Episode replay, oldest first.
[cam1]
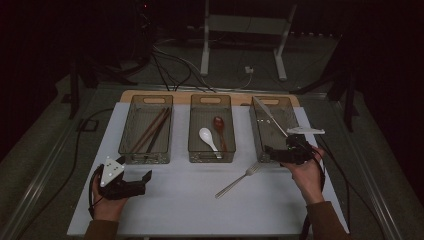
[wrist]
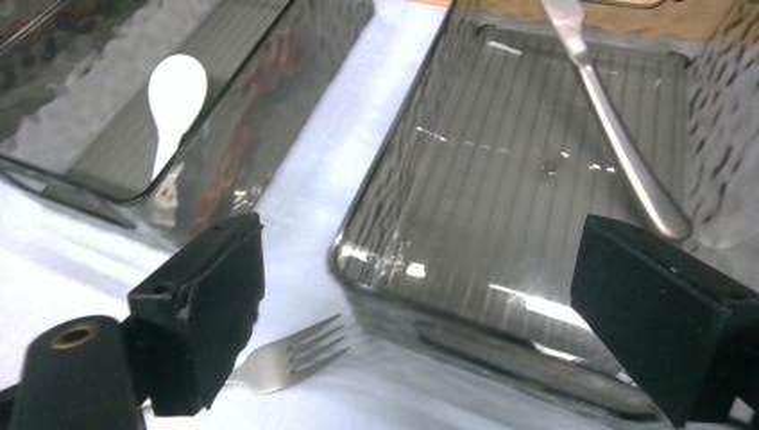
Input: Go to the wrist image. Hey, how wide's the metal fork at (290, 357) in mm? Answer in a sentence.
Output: I'd say 23 millimetres.
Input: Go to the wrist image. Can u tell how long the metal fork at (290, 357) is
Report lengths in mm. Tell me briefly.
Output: About 60 millimetres.
